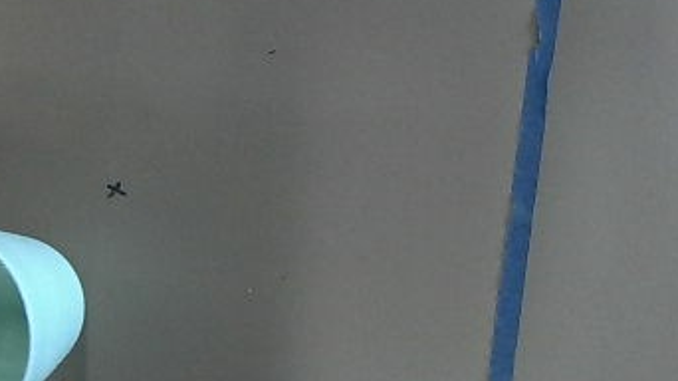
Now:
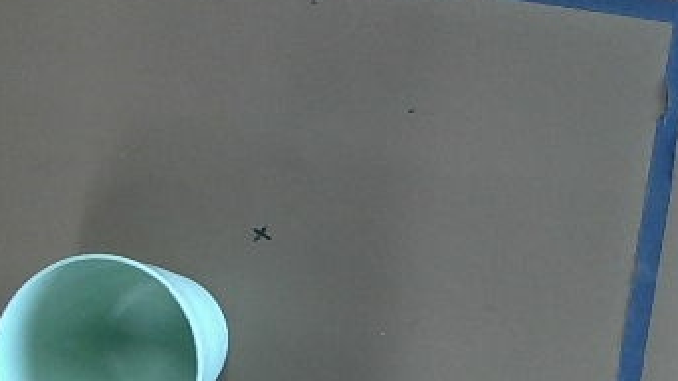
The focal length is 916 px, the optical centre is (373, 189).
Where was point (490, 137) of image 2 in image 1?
[356, 78]
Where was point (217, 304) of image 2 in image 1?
[69, 267]
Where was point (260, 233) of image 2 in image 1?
[115, 188]
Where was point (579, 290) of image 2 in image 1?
[454, 234]
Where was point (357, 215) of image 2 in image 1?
[218, 165]
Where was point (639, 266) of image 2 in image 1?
[514, 207]
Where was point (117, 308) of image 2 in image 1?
out of view
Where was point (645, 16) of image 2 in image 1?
out of view
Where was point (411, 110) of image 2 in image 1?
[271, 51]
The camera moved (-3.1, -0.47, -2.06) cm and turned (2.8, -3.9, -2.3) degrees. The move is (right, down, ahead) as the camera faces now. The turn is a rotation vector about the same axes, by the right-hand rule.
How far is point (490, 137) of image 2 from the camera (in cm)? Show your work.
In image 1: (356, 78)
Lens distortion: small
Corrected for the turn = (356, 78) rotated by (-2.8, 3.9, 2.3) degrees = (422, 124)
Parallax in x = 422 − 490 = -68 px
Pixels from centre = 422 − 373 = 49 px
Depth = (focal length × move right − pixels from centre × move ahead) ÷ parallax = (916 × (-3.1) − 49 × (-2.06)) ÷ (-68) = (-2839.6 − (-100.94)) ÷ (-68) = -2738.66 ÷ (-68) = 40.3 cm
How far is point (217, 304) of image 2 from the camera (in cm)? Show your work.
In image 1: (69, 267)
Lens distortion: small
Corrected for the turn = (69, 267) rotated by (-2.8, 3.9, 2.3) degrees = (132, 299)
Parallax in x = 132 − 217 = -85 px
Pixels from centre = 132 − 373 = -241 px
Depth = (focal length × move right − pixels from centre × move ahead) ÷ parallax = (916 × (-3.1) − (-241) × (-2.06)) ÷ (-85) = (-2839.6 − 496.46) ÷ (-85) = -3336.06 ÷ (-85) = 39.2 cm
